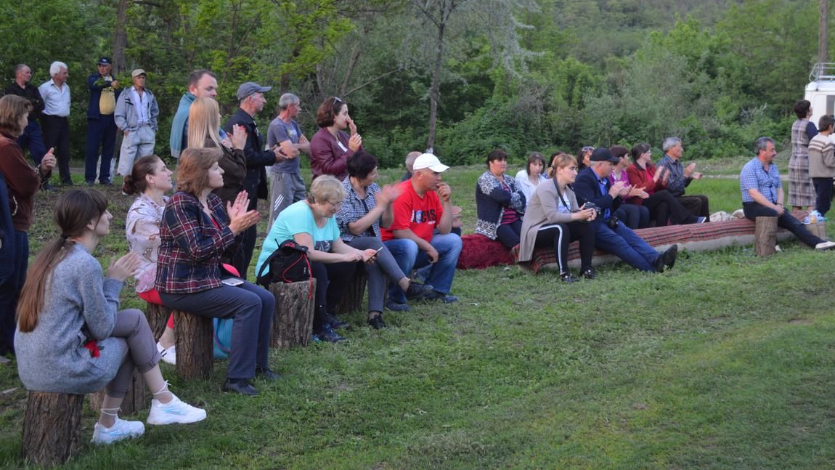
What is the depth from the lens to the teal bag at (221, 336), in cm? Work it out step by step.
Edges: (223, 318), (222, 359)
Real span across the view ≈ 28.1 cm
Span in the image = √((223 - 222)² + (359 - 318)²) = 41 px
Focal length ≈ 900 px
Distance from the camera = focal length × real span / span in the image = 900 × 28.1 / 41 = 616.8 cm
